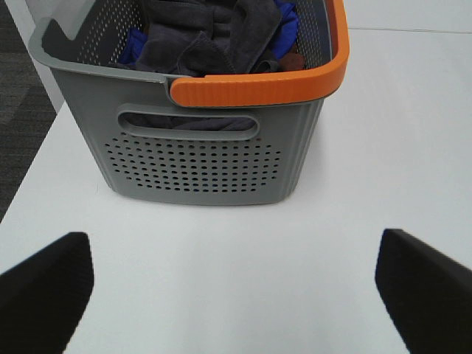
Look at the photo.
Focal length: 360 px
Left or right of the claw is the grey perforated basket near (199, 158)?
left
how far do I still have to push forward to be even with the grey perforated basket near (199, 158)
22.3 cm
